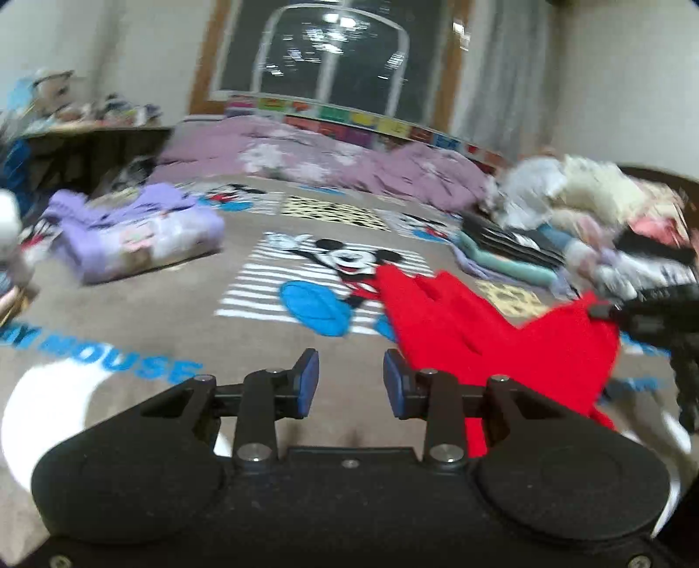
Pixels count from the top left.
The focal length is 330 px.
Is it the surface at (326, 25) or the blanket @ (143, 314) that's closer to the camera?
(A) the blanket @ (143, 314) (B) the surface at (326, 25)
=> A
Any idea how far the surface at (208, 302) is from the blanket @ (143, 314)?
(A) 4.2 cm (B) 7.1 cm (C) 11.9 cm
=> B
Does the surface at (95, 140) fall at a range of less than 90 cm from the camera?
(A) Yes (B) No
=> B
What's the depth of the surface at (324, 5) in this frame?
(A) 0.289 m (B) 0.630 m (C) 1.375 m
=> C
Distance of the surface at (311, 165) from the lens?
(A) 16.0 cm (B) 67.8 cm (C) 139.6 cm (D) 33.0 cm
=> C
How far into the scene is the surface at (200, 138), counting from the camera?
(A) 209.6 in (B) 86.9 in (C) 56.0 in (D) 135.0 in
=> C
